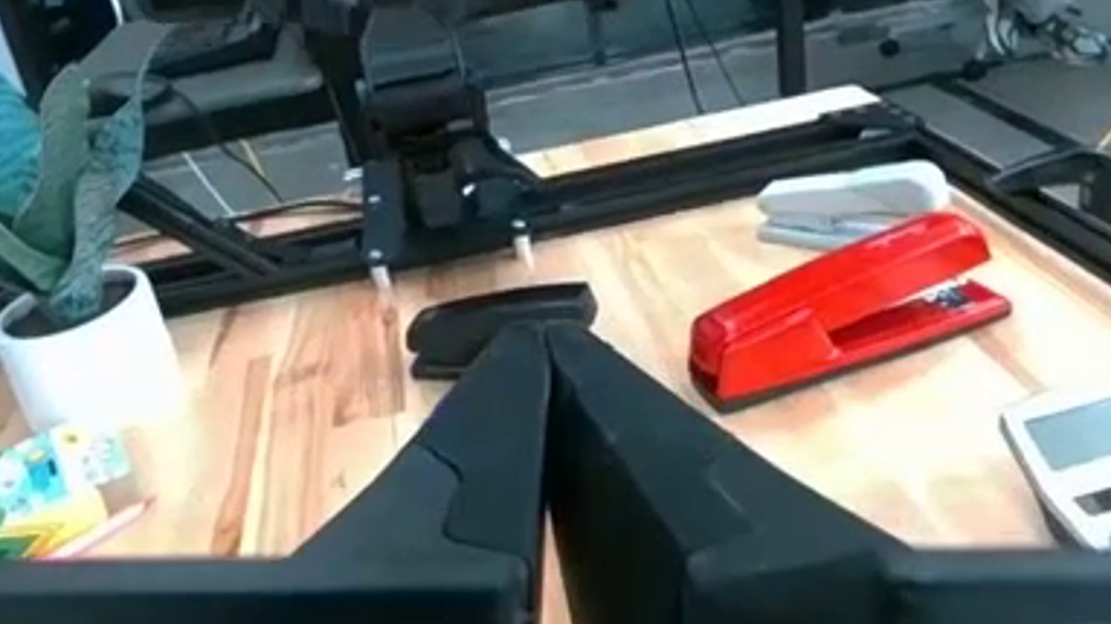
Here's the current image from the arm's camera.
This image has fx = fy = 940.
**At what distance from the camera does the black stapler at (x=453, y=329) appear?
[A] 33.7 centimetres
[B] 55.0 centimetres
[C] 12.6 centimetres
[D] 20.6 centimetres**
[B] 55.0 centimetres

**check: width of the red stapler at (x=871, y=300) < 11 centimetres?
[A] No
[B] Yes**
[B] Yes

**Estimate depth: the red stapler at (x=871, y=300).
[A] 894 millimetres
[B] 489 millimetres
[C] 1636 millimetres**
[B] 489 millimetres

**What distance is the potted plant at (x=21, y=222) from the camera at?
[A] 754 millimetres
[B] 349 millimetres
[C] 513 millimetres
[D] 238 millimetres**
[C] 513 millimetres

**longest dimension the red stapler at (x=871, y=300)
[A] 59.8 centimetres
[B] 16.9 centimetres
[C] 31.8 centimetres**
[B] 16.9 centimetres

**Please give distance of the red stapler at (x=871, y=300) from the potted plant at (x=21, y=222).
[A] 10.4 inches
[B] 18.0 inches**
[B] 18.0 inches

